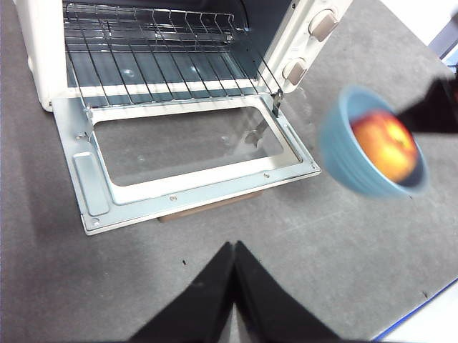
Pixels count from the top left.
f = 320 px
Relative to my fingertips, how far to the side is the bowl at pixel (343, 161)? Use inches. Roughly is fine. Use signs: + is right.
4
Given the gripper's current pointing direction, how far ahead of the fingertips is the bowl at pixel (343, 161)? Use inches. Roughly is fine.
8
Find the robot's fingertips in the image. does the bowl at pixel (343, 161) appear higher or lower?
higher
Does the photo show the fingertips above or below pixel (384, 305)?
above
